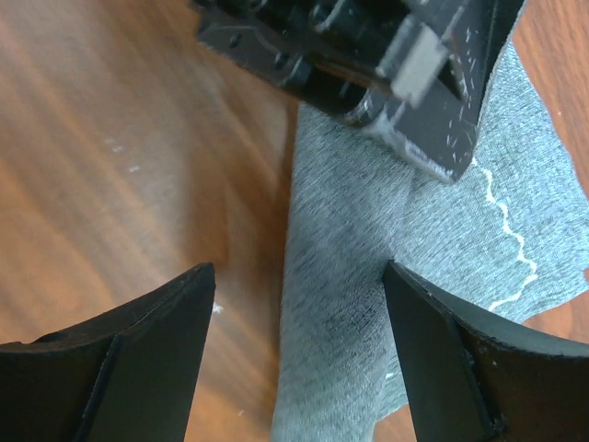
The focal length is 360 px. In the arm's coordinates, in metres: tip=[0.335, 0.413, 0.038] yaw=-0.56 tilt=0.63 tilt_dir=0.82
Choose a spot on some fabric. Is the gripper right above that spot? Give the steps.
Fabric: pixel (500, 238)
Spot straight below the gripper: (296, 264)
Gap right in the image ≈ 0.103 m
Gap up in the image ≈ 0.003 m
Image right, in the arm's axes = (cos(yaw), sin(yaw)) = (cos(-0.56), sin(-0.56)) = (0.847, -0.531)
Image up, in the arm's axes = (-sin(yaw), cos(yaw)) = (0.531, 0.847)
Move = gap right × image right + gap up × image up = 0.103 × (0.847, -0.531) + 0.003 × (0.531, 0.847) = (0.089, -0.052) m
New position = tip + move = (0.335, 0.413) + (0.089, -0.052) = (0.424, 0.361) m
Distance to move = √(0.089² + (-0.052)²) = 0.103 m
Lined up (within 0.02 m)? 0.103 ≥ 0.02, so no
